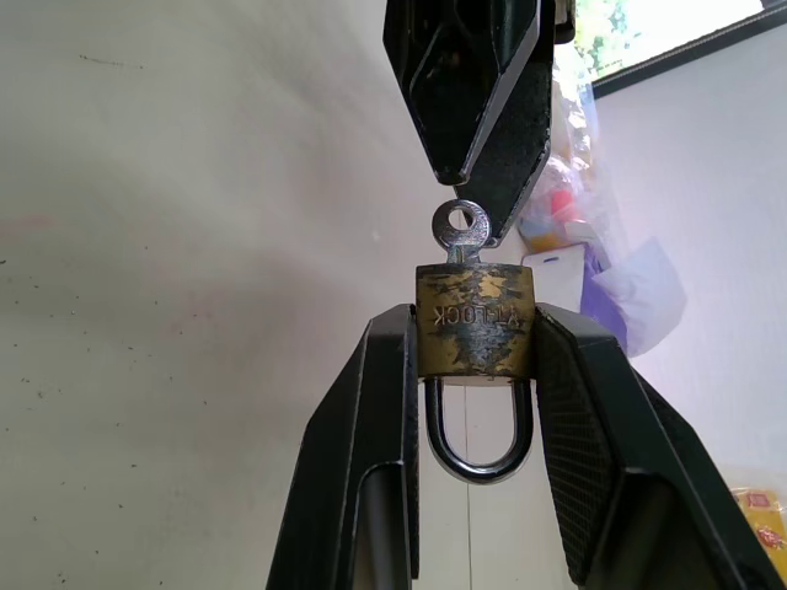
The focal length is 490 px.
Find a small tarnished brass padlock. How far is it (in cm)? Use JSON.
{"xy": [474, 306], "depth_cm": 9.2}
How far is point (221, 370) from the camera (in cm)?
15.4
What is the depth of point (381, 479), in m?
0.061
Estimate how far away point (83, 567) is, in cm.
10.8
